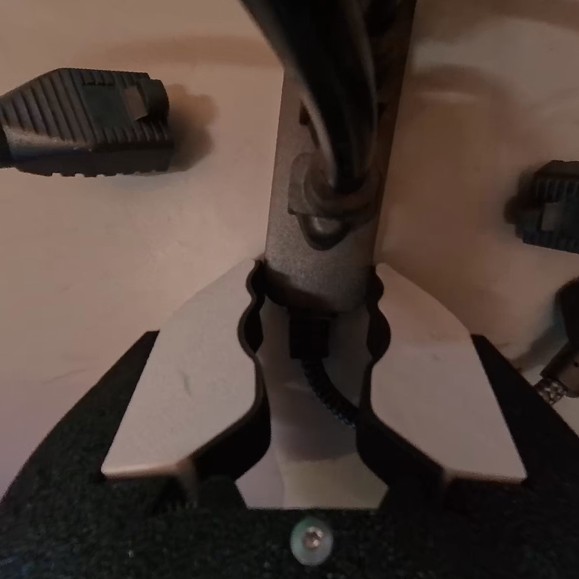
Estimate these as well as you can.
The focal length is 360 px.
* **point (474, 235) depth from viewpoint (meters):** 0.14
* **farther from lens, point (81, 335) or point (187, 388):** point (81, 335)
* **deeper of point (430, 64) and point (321, 206):** point (430, 64)
* **point (354, 255) distance to camera (meters):** 0.12
